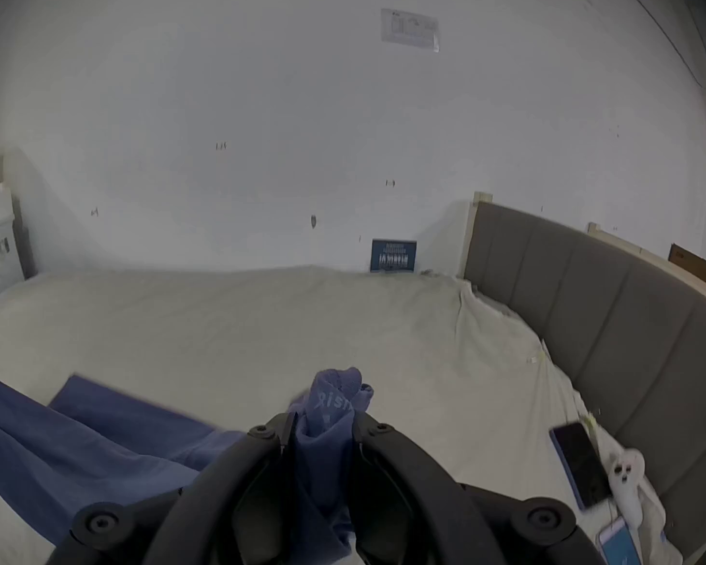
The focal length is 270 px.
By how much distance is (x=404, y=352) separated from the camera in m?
0.544

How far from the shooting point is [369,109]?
84.5 cm

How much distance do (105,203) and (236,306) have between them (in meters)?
0.840

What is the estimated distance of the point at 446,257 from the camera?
42.62 inches

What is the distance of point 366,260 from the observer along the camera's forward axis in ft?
3.438

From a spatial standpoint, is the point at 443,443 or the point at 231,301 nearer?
the point at 443,443

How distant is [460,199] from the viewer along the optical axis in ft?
3.279

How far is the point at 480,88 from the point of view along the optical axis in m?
0.837

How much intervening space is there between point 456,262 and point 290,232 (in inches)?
26.60

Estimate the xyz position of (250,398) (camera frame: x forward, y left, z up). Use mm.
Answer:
(395, 164, -188)

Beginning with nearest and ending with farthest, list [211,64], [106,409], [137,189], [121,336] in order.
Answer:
[106,409] → [121,336] → [211,64] → [137,189]

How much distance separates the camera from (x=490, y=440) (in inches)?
13.41

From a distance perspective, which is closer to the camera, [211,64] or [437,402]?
[437,402]

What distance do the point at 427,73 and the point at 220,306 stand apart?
105.6 centimetres

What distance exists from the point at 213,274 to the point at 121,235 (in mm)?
504

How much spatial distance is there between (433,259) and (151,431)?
1.052 meters

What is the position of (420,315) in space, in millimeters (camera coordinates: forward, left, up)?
(693, -175, -83)

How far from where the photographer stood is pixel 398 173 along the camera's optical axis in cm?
94.3

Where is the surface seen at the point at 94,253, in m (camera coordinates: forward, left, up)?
(0.865, 1.158, 0.151)

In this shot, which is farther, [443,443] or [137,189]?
[137,189]

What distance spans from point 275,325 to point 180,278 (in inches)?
18.93

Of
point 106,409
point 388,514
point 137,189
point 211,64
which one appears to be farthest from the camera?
point 137,189

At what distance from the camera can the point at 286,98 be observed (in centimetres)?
79.3
